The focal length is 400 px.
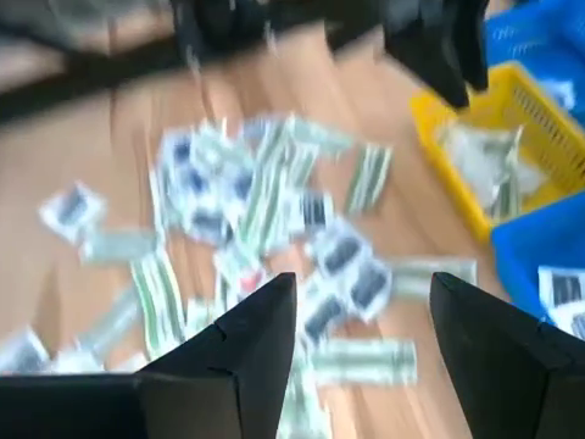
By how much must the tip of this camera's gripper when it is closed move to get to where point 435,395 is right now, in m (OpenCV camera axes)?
(0.083, 0.110, 0.170)

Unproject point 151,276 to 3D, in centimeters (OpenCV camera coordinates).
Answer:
(-13.0, 5.3, 38.2)

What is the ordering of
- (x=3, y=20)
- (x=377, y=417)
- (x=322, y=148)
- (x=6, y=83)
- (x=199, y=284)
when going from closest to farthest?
1. (x=377, y=417)
2. (x=199, y=284)
3. (x=322, y=148)
4. (x=3, y=20)
5. (x=6, y=83)

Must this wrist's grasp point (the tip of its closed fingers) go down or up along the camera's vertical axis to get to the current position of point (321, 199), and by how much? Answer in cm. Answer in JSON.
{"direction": "up", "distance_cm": 3.8}

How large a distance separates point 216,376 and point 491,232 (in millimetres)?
264

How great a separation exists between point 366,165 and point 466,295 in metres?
0.322

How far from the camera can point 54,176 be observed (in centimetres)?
48.4

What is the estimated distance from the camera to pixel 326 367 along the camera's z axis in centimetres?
30.3

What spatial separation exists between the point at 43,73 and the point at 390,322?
0.575m

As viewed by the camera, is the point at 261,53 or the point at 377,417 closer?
the point at 377,417

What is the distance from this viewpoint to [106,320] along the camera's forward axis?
37.0cm

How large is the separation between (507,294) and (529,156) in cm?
14.3

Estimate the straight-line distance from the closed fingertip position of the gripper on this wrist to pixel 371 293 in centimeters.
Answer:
22.6

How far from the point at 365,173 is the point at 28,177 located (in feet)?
1.300

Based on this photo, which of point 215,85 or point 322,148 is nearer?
point 322,148

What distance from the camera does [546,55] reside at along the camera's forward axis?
1.357 ft

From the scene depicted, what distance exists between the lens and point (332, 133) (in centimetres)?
42.7

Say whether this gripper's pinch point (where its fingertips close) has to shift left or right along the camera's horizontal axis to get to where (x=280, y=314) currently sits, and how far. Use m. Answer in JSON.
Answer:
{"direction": "left", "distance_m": 0.024}

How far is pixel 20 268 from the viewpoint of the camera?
1.389 ft

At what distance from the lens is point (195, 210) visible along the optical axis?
0.410m

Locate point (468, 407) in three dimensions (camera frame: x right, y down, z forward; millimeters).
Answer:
(37, 40, 80)

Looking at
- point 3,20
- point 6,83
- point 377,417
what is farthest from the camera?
point 6,83

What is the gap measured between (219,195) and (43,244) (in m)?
0.192

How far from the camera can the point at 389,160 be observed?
0.392m

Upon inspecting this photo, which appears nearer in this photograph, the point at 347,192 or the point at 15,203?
the point at 347,192

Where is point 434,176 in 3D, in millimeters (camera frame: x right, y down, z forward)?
(139, -42, 372)

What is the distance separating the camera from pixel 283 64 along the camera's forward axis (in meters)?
0.507
